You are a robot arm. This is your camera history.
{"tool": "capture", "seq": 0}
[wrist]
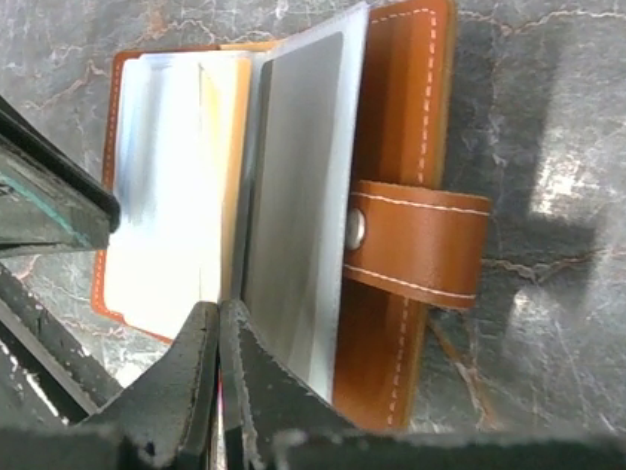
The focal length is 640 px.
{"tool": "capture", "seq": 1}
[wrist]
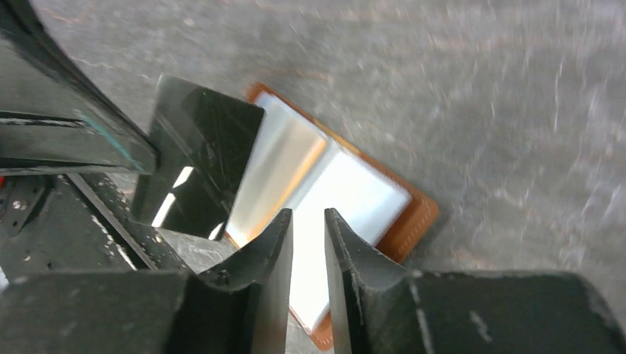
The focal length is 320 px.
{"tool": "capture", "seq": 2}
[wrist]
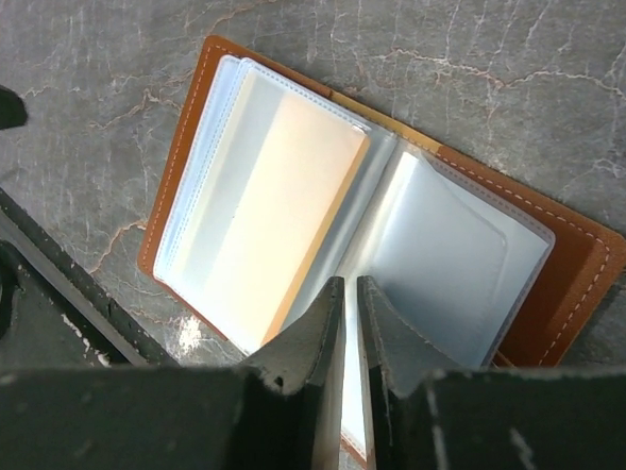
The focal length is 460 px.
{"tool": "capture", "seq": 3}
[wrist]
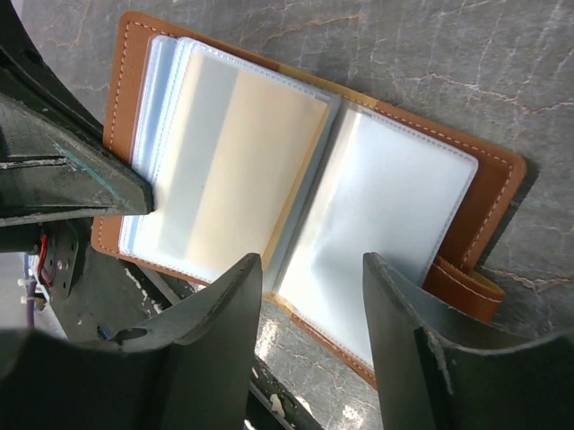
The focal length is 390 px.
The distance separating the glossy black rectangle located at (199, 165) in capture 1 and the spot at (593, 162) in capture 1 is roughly 0.203m.
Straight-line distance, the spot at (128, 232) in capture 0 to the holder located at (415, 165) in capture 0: 0.119m.
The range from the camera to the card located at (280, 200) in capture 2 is 0.165m.
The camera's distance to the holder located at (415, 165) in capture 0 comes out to 0.135m.
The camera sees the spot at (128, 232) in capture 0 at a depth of 0.217m.
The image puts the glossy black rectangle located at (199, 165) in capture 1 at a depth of 0.174m.
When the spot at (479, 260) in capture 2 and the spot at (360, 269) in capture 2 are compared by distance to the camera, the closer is the spot at (479, 260) in capture 2.
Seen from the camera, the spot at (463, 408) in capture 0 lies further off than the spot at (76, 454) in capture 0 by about 0.129m.
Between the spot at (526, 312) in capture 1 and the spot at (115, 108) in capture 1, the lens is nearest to the spot at (526, 312) in capture 1.
